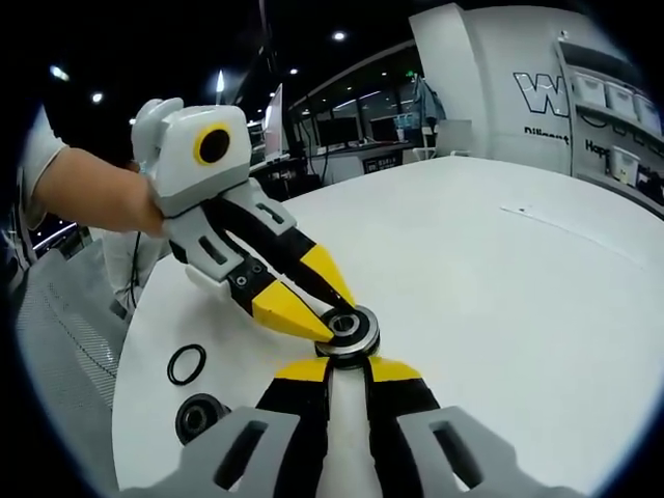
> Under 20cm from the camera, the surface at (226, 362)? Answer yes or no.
yes
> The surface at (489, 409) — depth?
7.3cm
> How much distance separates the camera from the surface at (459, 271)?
17.7cm
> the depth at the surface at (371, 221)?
31.5cm
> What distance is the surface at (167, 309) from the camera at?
21.3cm
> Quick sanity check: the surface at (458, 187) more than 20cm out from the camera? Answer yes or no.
yes
